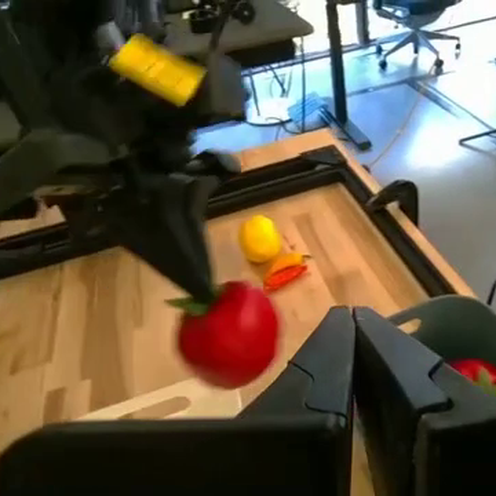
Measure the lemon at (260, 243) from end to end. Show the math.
Actual size ≈ 5.5 cm
Endpoints: (249, 220), (269, 259)
Apparent size = sqrt((269 - 249)^2 + (259 - 220)^2) = 44 px
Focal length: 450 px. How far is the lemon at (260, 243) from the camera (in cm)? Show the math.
Distance = focal length * actual size / apparent size = 450 * 5.5 / 44 = 56.2 cm
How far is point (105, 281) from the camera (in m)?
0.570
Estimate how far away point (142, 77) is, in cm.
24.0
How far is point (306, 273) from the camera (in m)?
0.538
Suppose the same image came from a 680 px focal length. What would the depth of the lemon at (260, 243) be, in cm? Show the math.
Distance = focal length * actual size / apparent size = 680 * 5.5 / 44 = 85.0 cm
